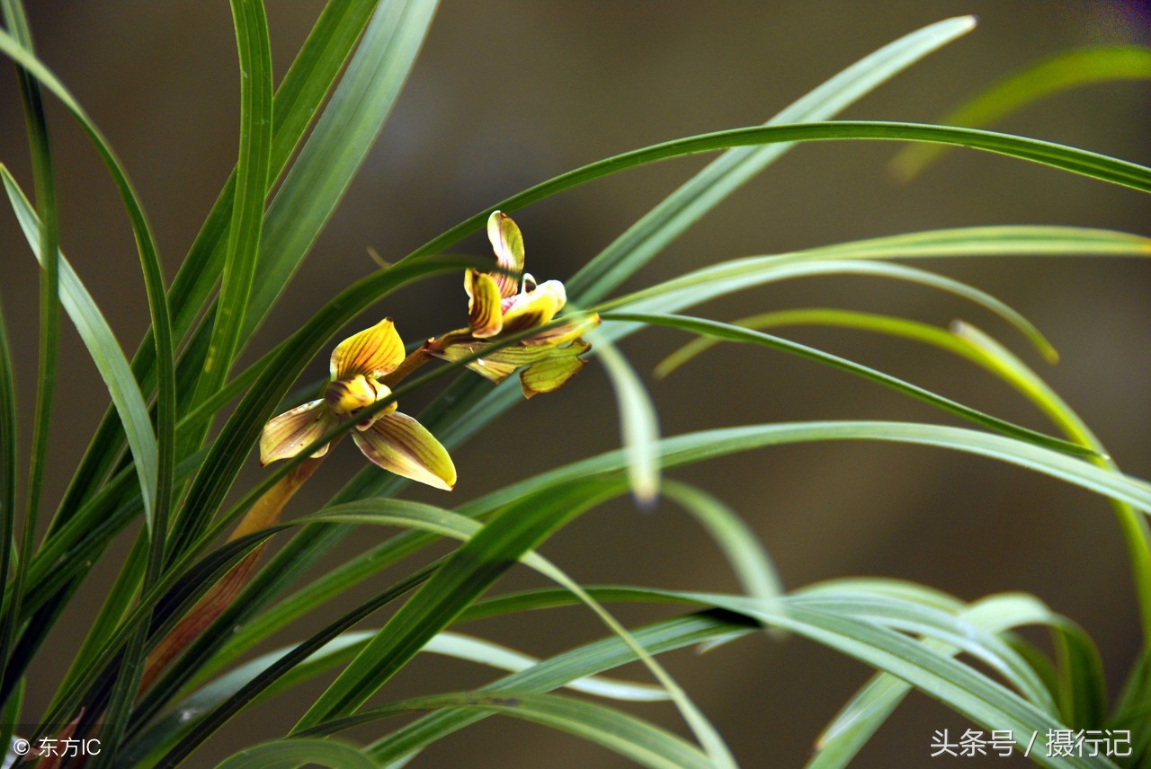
Query: What is the direct line distance between the brown stem sheath @ (234,577) and the long narrow leaf @ (852,368), in m? Round it.
Result: 0.16 m
Query: Before I do anything, I need to know how wide the yellow orchid flower @ (354,397) is. Answer in m. Round it.
Result: 0.04 m
Query: the depth at the yellow orchid flower @ (354,397), in m? Round it.
Result: 0.21 m
Query: Please report the distance between the lens and the brown stem sheath. Answer in m. Round it.
Result: 0.22 m
